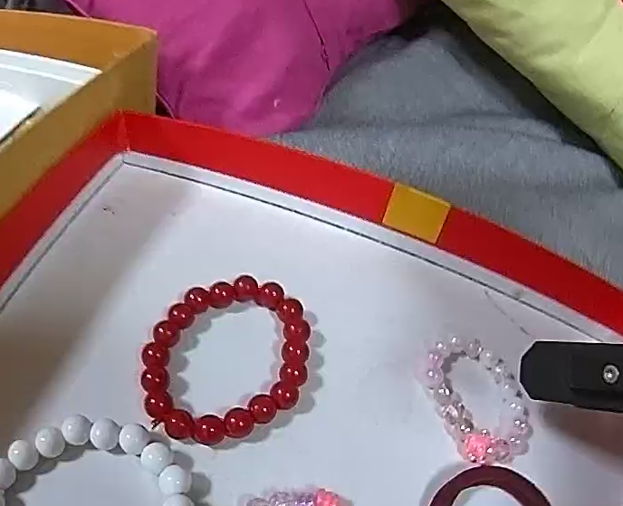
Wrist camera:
Depth of the red tray near [526, 253] from the viewer, in meters? 0.229
Looking at this photo, what's the depth of the spot at pixel [385, 38], in meters? 0.416
Hey, which is nearer the camera, the spot at pixel [542, 410] or the spot at pixel [579, 86]? spot at pixel [542, 410]
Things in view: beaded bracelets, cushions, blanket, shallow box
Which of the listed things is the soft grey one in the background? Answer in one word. blanket
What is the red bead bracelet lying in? The red bead bracelet is lying in a shallow box with a white inside and red sides.
Could you estimate how far the spot at pixel [493, 215] is from the camera, in meters? 0.298
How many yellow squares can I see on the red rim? Just one
